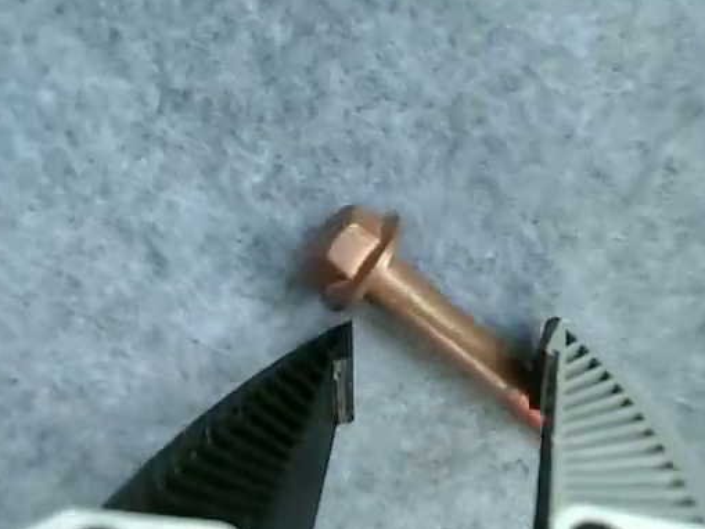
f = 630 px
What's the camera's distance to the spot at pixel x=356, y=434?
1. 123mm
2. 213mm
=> 1.
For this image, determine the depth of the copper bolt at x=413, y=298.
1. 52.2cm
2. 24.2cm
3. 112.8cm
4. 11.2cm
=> 4.
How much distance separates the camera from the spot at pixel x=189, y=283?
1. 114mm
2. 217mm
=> 1.
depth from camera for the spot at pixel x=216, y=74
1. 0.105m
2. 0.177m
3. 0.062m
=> 1.
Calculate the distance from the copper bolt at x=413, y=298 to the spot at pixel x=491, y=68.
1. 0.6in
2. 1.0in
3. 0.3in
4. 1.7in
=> 4.
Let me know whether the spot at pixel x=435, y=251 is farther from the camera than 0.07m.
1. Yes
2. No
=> 1.
